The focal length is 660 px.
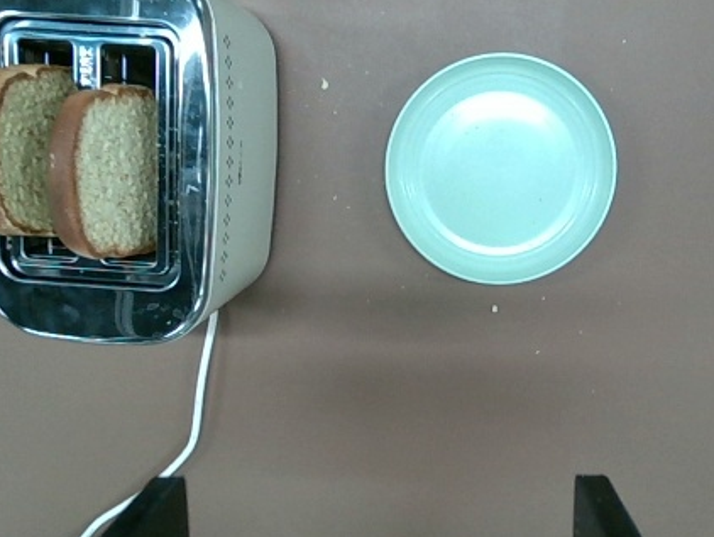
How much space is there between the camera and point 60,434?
2.219ft

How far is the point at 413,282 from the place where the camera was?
0.60m

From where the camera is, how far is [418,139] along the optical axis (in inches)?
22.32

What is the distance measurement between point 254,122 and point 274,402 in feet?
0.90

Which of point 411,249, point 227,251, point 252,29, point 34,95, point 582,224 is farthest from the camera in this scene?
point 411,249

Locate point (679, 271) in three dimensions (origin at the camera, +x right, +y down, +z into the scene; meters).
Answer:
(0.295, 0.003, 0.572)

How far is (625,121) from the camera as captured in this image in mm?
553

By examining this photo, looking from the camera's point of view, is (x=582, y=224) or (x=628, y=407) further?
(x=628, y=407)

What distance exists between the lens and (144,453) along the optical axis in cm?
67.0

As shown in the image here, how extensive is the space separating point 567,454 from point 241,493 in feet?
1.05

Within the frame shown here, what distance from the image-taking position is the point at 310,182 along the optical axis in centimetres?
59.8

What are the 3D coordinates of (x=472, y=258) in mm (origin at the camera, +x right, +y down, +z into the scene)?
(104, -9, 580)

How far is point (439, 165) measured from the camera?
22.58 inches

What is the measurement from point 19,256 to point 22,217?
0.04m

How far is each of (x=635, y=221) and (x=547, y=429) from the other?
21.4cm

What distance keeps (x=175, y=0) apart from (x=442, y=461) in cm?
46.2

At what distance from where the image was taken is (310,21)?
1.869 feet

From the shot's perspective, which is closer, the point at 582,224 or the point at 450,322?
the point at 582,224

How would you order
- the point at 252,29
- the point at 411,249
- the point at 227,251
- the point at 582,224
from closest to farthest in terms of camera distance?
the point at 227,251 < the point at 252,29 < the point at 582,224 < the point at 411,249

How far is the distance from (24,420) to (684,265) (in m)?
0.65

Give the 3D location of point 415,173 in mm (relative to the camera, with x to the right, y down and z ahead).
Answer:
(52, -84, 575)

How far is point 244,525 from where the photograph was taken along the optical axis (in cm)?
67.3

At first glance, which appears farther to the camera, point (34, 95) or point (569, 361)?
point (569, 361)
